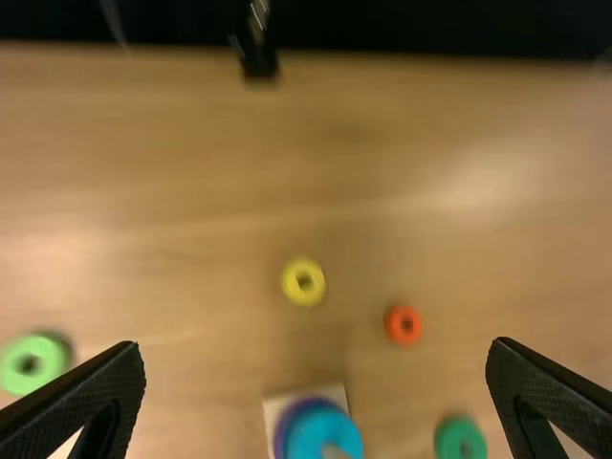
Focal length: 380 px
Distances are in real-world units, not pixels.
<question>What is the distance between the spot at pixel <295, 65> and the spot at pixel <229, 125>, measured point to point?</question>
<answer>About 14.1 cm</answer>
<question>Can you tell how far the spot at pixel <229, 125> is from the camera?</question>
<answer>About 46.2 cm</answer>
<question>Please verify whether the lens is less than 17 cm from the spot at pixel <10, 165>.</question>
<answer>No</answer>
<question>dist the spot at pixel <192, 346> to the spot at pixel <585, 44>?</question>
<answer>About 95.3 cm</answer>
<question>Which has the lower depth value, the spot at pixel <295, 65> or the spot at pixel <192, 346>?</question>
<answer>The spot at pixel <192, 346></answer>
<question>Are the camera and the spot at pixel <585, 44> more than 36 cm apart?</question>
<answer>Yes</answer>
<question>Is the spot at pixel <355, 351> more distant from the camera than 70 cm?</question>
<answer>No</answer>
